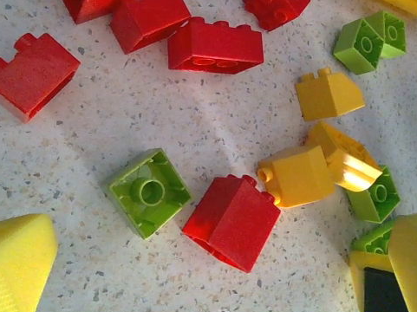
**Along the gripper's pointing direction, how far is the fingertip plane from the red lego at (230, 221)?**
0.06 m

